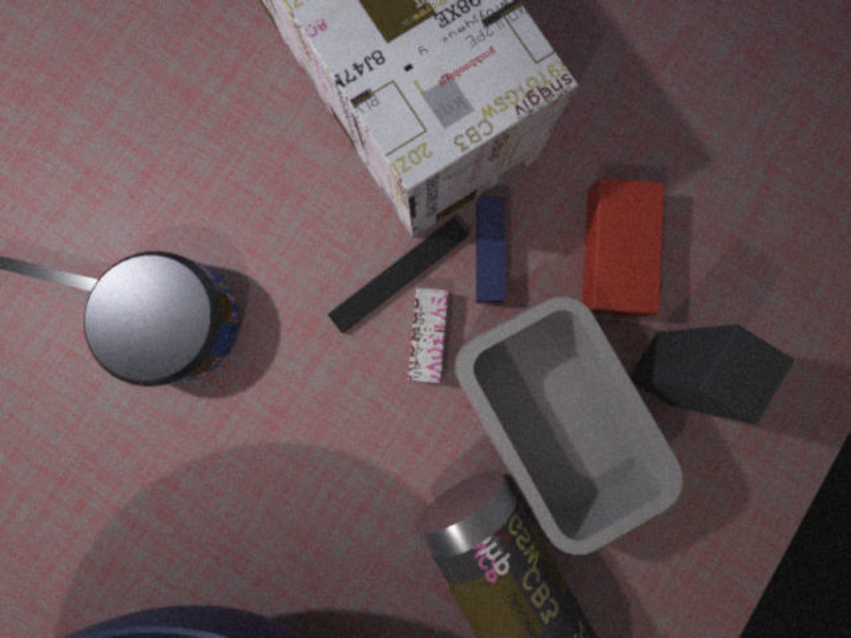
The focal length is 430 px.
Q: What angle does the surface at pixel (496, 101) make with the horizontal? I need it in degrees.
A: 0°
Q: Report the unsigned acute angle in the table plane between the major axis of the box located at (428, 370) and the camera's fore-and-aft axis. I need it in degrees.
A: 6°
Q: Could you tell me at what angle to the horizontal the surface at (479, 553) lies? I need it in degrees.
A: 3°
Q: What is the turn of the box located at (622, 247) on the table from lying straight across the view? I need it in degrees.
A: 85°
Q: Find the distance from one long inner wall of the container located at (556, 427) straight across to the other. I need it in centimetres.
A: 7.0 cm
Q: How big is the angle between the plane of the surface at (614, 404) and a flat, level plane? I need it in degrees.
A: 90°
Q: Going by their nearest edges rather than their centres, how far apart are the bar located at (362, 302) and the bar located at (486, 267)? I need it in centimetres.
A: 0.5 cm
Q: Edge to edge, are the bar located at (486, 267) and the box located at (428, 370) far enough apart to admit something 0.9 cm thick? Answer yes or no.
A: yes
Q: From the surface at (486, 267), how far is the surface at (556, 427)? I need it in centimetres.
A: 11.6 cm
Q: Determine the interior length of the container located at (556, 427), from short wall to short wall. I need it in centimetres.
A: 11.9 cm
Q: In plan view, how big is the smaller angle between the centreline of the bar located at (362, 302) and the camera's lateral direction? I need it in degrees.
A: 38°
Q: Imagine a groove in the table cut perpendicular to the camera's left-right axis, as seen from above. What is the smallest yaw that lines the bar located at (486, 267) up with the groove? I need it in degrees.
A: 1°
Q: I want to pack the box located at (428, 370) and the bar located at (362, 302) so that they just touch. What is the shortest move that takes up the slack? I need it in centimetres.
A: 0.8 cm
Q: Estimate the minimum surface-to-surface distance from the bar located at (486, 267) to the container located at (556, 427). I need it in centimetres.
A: 1.2 cm
